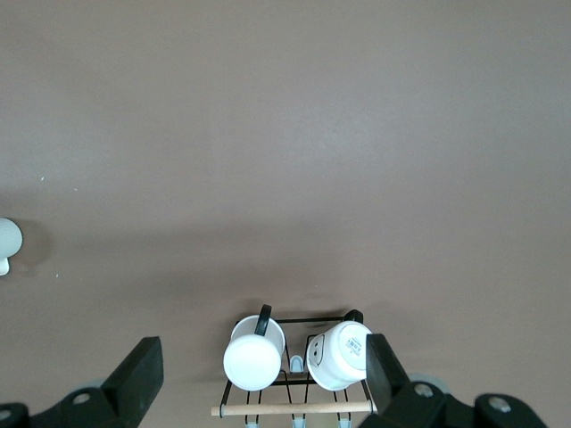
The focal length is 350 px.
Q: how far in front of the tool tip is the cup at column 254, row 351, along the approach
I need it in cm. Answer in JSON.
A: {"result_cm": 32.7}
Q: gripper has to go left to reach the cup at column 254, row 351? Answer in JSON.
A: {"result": true}
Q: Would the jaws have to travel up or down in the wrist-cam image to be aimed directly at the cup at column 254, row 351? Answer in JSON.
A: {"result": "down"}
